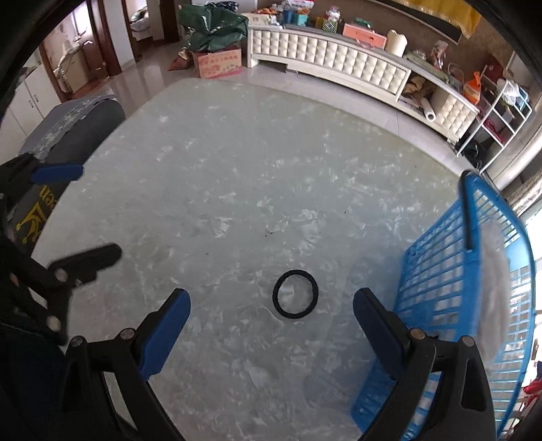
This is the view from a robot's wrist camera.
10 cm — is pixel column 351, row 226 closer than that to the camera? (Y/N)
N
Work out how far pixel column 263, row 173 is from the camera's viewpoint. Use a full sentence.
The range from the camera to pixel column 263, row 173 is 25.5 cm.
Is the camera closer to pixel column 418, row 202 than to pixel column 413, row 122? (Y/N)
Y
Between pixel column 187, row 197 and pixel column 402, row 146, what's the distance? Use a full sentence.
The distance from pixel column 187, row 197 to pixel column 402, row 146 is 36.8 cm.
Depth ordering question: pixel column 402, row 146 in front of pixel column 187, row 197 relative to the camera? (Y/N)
N
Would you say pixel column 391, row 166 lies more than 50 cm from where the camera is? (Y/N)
N
